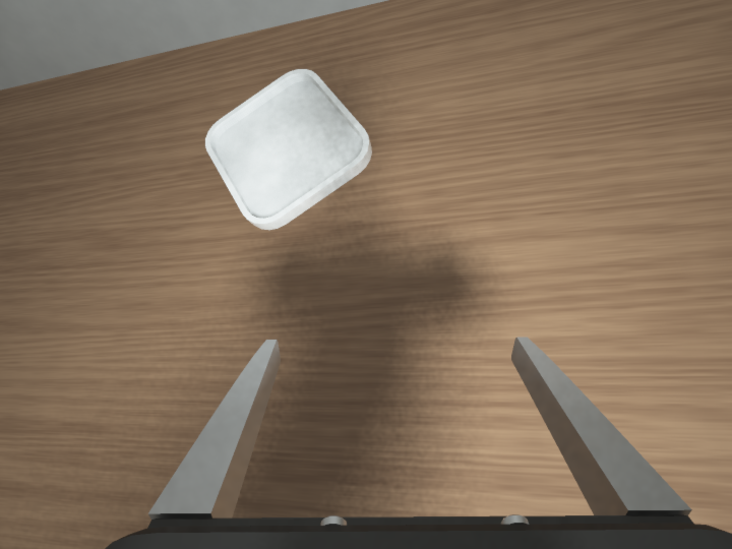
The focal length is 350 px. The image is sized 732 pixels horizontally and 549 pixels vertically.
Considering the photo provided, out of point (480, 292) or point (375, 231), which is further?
point (375, 231)

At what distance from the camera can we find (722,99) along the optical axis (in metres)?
0.30

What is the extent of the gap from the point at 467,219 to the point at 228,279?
24.6 centimetres

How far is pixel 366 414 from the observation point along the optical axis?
287 mm

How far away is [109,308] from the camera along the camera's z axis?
38.0 cm

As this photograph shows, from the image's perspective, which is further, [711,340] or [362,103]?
[362,103]

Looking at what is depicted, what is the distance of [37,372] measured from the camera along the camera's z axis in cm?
37.4

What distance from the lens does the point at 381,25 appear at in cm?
42.5

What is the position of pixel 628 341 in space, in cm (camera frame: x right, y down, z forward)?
(19.9, 5.0, 26.3)

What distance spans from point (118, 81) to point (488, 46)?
51.2 centimetres

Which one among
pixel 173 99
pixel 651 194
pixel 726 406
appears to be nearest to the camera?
pixel 726 406

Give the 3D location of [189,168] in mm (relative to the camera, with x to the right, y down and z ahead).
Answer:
(-214, -129, 420)

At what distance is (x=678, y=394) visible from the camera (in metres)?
0.25

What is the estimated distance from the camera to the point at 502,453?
258 mm

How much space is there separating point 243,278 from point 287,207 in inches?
3.33

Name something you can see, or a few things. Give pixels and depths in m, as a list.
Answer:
- tray [287, 148]: 0.392 m

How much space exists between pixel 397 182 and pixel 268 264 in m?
0.15

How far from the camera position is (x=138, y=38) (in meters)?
0.80
